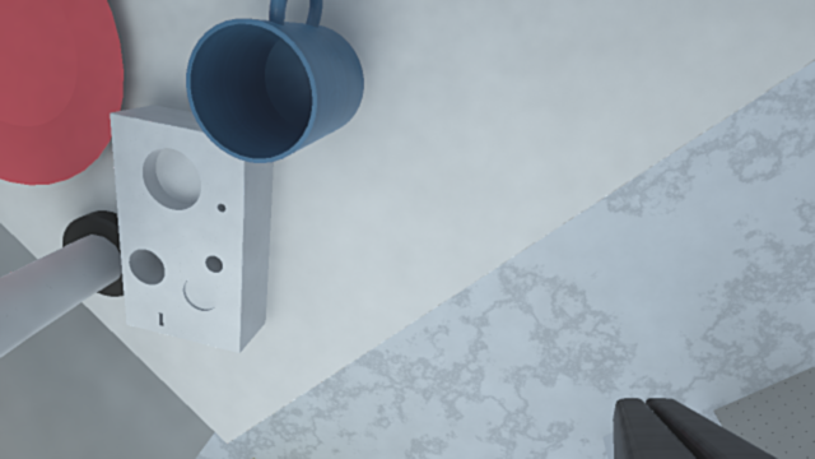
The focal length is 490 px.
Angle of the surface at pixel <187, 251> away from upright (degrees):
90°
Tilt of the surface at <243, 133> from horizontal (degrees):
90°
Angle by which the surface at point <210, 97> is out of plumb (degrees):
0°
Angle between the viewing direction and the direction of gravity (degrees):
23°
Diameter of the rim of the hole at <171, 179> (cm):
5 centimetres
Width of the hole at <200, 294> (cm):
3 centimetres
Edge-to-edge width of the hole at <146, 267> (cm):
4 centimetres
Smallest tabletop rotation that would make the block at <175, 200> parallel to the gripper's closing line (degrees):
81°
